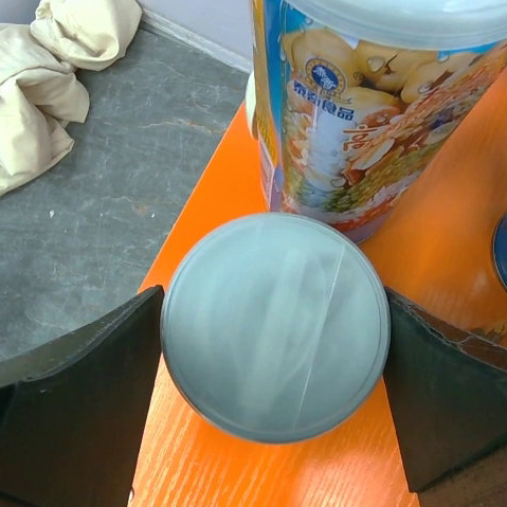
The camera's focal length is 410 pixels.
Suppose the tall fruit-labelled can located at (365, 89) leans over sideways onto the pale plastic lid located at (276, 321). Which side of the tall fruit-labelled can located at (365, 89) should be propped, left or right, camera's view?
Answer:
left
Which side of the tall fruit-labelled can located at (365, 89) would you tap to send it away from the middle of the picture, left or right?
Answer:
left
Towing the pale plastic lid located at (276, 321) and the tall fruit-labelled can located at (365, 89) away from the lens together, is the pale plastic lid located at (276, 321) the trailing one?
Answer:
no
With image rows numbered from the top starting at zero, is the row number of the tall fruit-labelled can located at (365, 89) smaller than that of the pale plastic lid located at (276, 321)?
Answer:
yes
